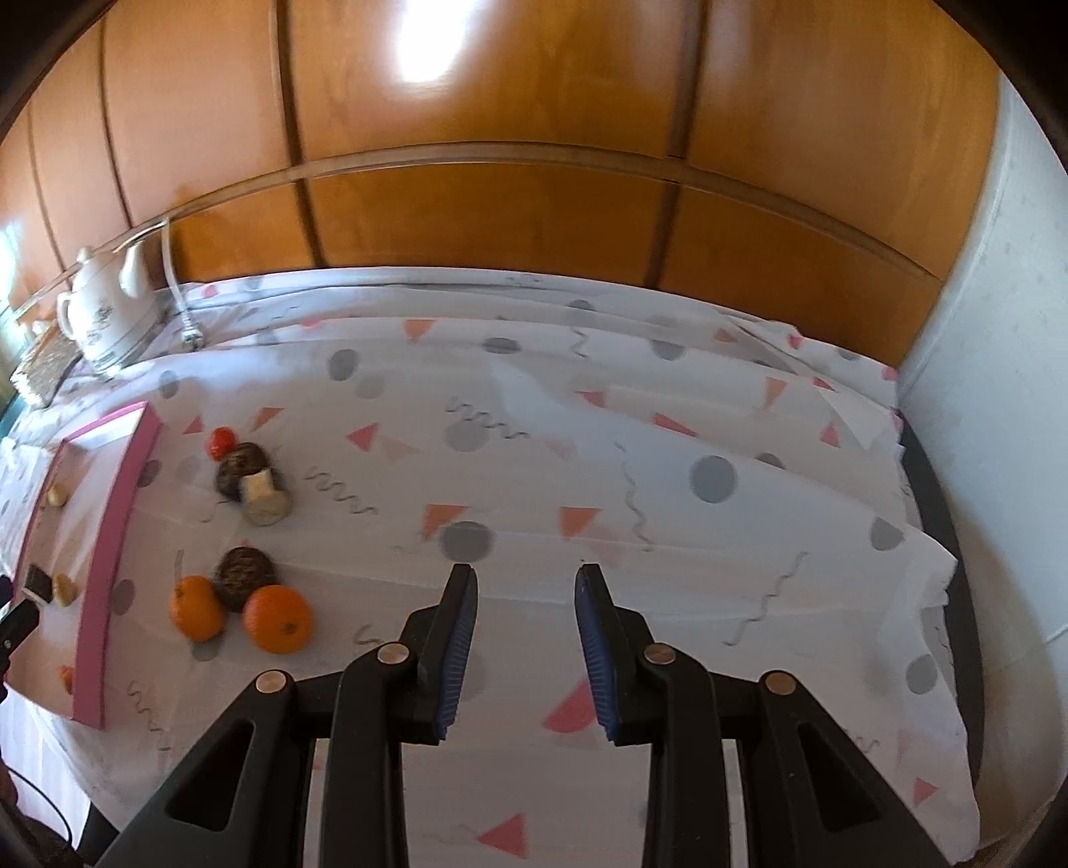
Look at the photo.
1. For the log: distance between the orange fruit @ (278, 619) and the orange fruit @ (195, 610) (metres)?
0.062
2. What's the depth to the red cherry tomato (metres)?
0.256
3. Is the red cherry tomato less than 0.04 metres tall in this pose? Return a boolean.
true
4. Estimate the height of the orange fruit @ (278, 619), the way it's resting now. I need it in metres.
0.033
